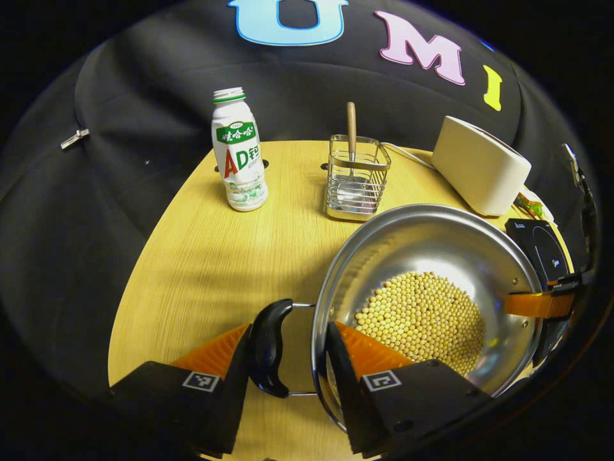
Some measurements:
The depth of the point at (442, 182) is 39.3cm.
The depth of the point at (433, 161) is 42.3cm.
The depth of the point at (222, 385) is 5.9cm.
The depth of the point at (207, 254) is 23.4cm.
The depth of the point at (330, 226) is 28.3cm.
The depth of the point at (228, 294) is 19.8cm.
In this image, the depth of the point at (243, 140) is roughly 21.2cm.
